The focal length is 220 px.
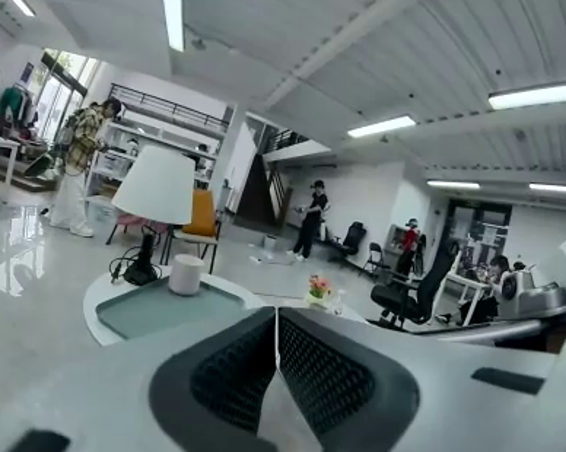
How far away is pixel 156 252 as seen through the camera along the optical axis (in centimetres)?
232.9

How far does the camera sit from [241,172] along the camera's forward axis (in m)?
6.373

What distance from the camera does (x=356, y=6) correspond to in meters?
1.380

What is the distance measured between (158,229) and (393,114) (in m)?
3.777

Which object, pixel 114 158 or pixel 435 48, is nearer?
pixel 435 48

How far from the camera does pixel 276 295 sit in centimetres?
247.7

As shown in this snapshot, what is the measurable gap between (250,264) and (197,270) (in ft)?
9.156

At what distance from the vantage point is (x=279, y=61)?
2.594 meters

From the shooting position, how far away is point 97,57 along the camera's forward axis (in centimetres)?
263.0

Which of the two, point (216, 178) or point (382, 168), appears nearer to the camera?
point (216, 178)

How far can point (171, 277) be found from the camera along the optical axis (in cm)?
55.1

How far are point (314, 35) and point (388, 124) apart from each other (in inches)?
59.78

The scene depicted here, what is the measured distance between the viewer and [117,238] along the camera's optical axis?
229.7cm

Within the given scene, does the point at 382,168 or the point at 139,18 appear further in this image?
the point at 382,168

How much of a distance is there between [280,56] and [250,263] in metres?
3.033

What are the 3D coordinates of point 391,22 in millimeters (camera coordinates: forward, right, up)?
(1442, 1044, 1859)

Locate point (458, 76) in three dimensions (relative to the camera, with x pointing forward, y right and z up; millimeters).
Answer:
(1751, 1982, 1597)

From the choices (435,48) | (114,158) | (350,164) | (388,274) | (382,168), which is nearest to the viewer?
(435,48)

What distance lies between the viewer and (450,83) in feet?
6.306

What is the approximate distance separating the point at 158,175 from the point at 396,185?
5.366 m

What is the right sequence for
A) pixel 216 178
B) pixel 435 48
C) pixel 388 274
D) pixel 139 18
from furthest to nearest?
pixel 388 274
pixel 216 178
pixel 139 18
pixel 435 48

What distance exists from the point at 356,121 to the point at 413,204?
2693 millimetres

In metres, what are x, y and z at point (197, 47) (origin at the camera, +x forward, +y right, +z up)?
(2.057, -1.029, 2.148)
